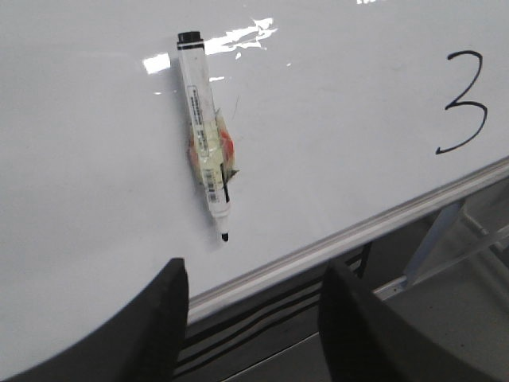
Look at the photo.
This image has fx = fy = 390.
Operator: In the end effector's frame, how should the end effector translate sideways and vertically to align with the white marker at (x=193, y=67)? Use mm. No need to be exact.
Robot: Left by 34 mm / up by 50 mm
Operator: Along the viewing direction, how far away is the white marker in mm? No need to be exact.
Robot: About 233 mm
